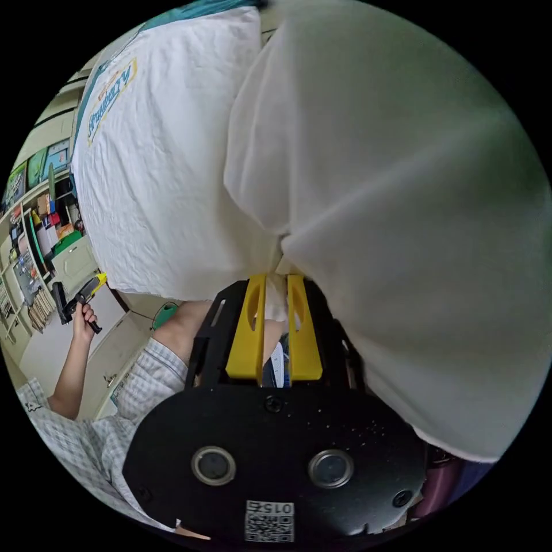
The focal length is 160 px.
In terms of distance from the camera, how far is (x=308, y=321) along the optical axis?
8.1 cm

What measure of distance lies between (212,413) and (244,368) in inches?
0.91

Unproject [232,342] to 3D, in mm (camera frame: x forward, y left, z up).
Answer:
(73, 21, -30)

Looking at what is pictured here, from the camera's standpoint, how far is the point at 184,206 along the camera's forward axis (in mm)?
145

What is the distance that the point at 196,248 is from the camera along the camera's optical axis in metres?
0.17

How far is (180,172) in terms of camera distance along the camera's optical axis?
0.12 m

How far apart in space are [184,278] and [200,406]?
7.57 inches

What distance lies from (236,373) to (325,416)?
1.49 inches

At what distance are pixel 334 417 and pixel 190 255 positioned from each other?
19.8cm

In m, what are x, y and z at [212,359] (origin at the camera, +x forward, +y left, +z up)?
(0.063, 0.028, -0.035)

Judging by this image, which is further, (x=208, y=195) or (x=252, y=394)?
(x=208, y=195)

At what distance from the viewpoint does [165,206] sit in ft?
0.48

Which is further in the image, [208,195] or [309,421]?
[208,195]

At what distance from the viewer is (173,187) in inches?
5.23

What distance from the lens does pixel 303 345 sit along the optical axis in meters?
0.07

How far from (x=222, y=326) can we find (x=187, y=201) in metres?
0.14

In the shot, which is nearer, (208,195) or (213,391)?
(213,391)

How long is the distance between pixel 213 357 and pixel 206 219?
136 mm

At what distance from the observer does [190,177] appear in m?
0.13

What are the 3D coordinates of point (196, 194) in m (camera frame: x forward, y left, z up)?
(0.137, 0.080, 0.086)

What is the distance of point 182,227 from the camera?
0.16m
